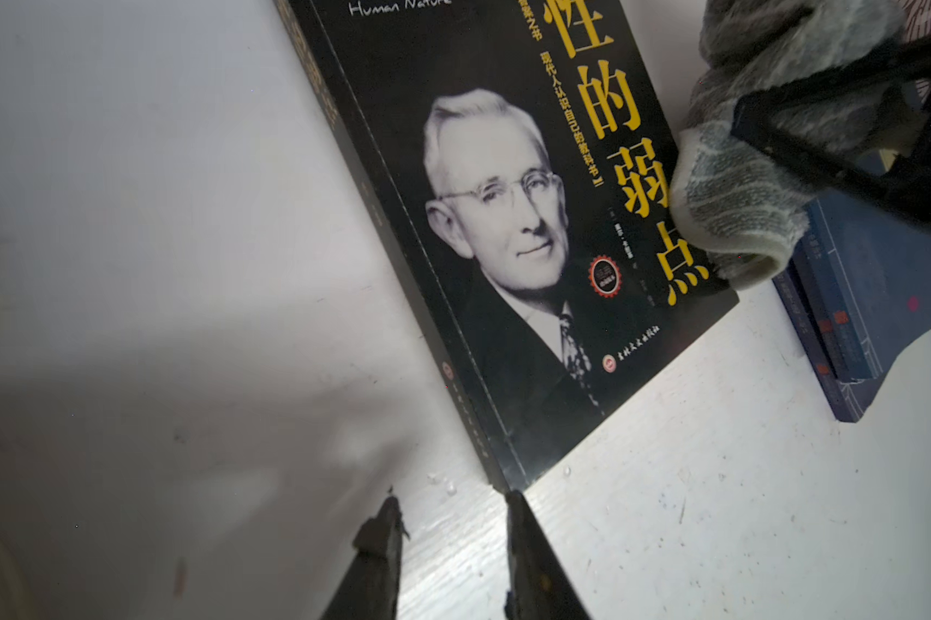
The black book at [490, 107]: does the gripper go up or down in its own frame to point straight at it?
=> up
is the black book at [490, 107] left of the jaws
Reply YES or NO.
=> NO
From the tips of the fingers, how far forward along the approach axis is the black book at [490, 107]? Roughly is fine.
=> about 10 centimetres
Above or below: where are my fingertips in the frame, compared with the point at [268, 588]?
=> above
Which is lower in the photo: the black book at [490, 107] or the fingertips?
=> the fingertips
